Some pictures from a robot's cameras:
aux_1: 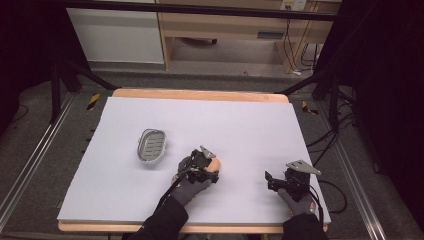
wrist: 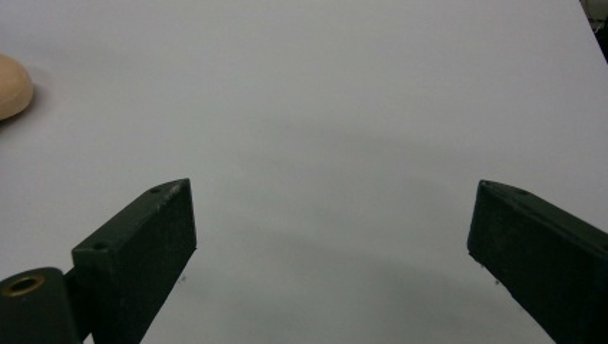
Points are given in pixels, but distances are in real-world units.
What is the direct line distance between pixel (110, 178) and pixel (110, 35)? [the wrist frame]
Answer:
about 5.4 inches
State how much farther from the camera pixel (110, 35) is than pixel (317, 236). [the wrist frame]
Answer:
about 3.7 inches
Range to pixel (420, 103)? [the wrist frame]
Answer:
about 6.9 inches
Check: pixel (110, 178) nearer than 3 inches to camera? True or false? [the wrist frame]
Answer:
false
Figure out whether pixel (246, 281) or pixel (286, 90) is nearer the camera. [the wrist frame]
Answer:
pixel (246, 281)
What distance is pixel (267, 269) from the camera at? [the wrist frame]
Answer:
about 4.8 inches
